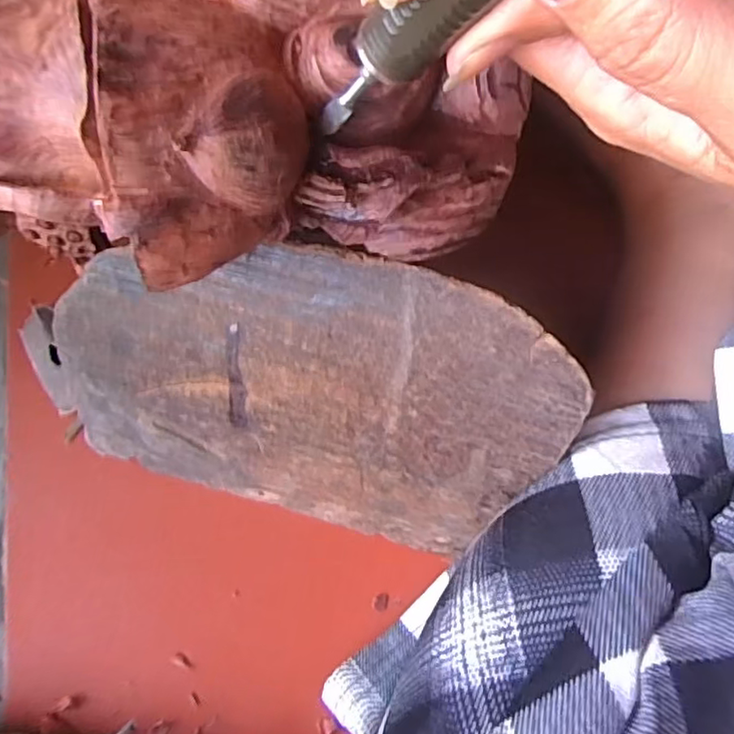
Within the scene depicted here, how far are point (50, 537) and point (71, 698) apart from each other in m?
0.071

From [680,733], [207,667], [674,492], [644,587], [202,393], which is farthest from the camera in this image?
[207,667]

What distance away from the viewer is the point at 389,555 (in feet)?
0.958

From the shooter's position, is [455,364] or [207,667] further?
[207,667]

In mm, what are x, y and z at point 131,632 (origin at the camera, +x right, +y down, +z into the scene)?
(-108, 122, 281)

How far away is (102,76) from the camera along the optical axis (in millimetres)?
127

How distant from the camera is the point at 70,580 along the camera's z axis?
28.8 centimetres

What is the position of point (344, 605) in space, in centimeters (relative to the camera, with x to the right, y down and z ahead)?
(-1.1, 11.3, 29.1)

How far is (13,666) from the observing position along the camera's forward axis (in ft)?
0.904

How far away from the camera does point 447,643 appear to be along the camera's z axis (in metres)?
0.199

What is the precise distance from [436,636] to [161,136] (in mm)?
172

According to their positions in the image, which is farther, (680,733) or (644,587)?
(644,587)

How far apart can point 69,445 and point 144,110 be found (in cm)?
22.2

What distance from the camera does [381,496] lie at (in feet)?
0.849

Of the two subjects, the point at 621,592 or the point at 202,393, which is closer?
the point at 621,592

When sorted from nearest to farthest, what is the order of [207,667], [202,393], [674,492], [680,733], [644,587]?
1. [680,733]
2. [644,587]
3. [674,492]
4. [202,393]
5. [207,667]

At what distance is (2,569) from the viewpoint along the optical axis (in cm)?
28.7

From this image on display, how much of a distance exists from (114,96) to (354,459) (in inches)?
6.18

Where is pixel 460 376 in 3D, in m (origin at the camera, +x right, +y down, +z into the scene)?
(0.032, 0.003, 0.210)

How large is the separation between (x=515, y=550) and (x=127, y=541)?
0.190m

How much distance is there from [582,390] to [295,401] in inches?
4.03

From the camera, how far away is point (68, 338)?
0.239 metres

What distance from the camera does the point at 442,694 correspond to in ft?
0.616
